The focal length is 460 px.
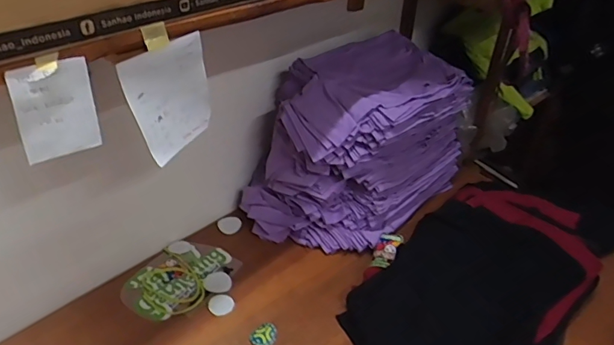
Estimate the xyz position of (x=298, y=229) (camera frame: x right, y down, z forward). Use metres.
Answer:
(-0.020, 0.141, 1.136)

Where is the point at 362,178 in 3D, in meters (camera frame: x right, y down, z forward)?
(0.126, 0.013, 1.046)

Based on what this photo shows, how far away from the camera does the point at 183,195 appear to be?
119.7cm

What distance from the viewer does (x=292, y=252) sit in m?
1.157

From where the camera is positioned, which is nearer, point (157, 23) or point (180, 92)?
point (157, 23)

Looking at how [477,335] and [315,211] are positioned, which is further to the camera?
[315,211]

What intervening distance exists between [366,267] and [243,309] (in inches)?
12.04

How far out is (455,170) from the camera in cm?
134.9

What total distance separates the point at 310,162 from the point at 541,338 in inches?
24.30

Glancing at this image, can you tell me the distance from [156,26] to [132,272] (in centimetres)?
71.6

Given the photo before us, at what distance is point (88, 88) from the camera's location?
1.638 feet

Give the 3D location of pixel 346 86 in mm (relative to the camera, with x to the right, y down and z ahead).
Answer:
(89, -194, 1027)

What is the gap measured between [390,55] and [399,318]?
2.184 ft

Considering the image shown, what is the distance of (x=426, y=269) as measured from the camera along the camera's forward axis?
975mm

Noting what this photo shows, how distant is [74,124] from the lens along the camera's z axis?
1.666 ft

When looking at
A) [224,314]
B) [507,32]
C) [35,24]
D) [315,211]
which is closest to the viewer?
[35,24]

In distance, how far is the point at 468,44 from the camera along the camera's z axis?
56.35 inches

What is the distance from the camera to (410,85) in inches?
41.81

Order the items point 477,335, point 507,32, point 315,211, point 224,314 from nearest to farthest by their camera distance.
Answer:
point 477,335 → point 224,314 → point 315,211 → point 507,32

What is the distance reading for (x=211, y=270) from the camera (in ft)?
3.550

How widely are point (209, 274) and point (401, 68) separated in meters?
0.704

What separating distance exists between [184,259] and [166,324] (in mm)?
173

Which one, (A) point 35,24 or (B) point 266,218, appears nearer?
(A) point 35,24
